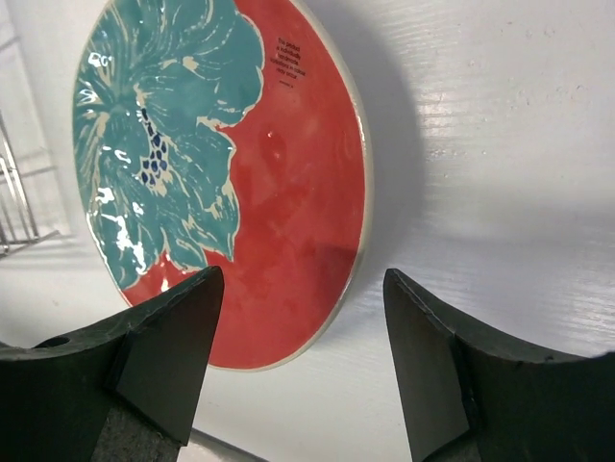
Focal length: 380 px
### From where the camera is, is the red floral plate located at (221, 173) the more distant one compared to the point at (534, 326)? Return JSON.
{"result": true}

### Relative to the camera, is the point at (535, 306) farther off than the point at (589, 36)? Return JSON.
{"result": true}

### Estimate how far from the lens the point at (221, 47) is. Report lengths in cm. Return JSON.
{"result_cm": 18.6}

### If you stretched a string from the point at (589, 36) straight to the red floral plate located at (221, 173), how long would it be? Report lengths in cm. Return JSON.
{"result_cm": 17.3}

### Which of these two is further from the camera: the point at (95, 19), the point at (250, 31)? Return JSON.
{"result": "point at (95, 19)"}

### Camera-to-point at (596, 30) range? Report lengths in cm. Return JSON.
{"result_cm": 13.6}

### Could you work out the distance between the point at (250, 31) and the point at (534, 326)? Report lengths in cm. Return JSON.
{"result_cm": 18.6}

